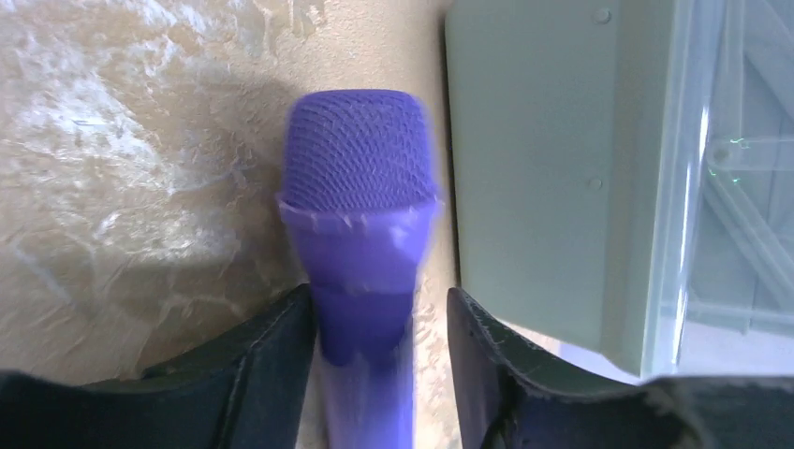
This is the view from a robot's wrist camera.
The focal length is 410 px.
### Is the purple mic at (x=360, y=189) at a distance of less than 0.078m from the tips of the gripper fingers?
Yes.

